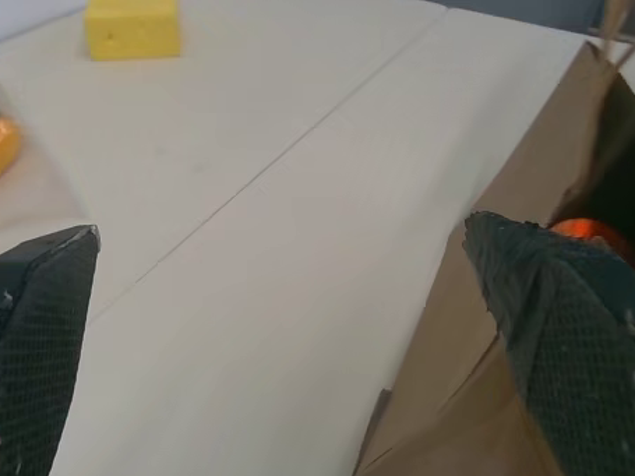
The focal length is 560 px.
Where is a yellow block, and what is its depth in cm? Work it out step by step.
Location: (130, 20)
Edges: (85, 24), (177, 20)
Size in the image = √((177 - 85)² + (24 - 20)²) = 92 px
Physical size ≈ 9.6 cm
Depth = focal length · physical size / size in the image = 560 · 9.6 / 92 = 58.4 cm
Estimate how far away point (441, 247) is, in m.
0.374
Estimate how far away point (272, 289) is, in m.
0.351
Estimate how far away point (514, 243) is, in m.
0.088
